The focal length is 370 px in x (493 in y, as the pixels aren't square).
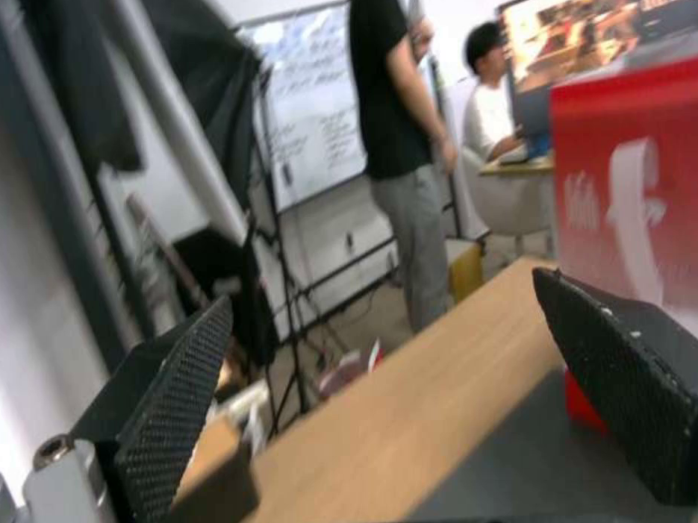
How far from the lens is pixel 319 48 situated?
2.408m

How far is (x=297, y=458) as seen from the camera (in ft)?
1.681

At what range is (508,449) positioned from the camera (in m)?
0.417

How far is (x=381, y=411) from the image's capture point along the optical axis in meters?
0.537

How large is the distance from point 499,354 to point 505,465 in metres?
0.170

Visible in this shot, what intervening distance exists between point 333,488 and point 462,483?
157 mm

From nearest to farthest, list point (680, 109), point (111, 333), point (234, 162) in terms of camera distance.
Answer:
point (680, 109) → point (111, 333) → point (234, 162)

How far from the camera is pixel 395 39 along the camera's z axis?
1.226m

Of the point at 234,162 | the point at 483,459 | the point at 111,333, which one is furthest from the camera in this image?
the point at 234,162

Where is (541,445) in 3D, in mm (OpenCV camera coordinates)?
(218, 156, 407)

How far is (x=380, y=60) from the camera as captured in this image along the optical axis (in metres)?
1.264

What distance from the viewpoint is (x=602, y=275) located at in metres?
0.380

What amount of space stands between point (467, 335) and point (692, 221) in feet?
1.163

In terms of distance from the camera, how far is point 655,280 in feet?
1.055

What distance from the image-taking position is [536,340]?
0.548 metres

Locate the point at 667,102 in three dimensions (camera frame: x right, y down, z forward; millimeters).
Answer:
(253, -95, 285)

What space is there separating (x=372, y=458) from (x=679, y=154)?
0.393 metres

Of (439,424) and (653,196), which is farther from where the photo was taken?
(439,424)

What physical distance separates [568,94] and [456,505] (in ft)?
1.147

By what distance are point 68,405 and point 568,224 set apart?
720 mm

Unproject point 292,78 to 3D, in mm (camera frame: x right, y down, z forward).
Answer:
(-369, -892, 2357)

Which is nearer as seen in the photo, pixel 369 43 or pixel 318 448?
pixel 318 448

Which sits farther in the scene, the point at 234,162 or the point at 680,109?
the point at 234,162
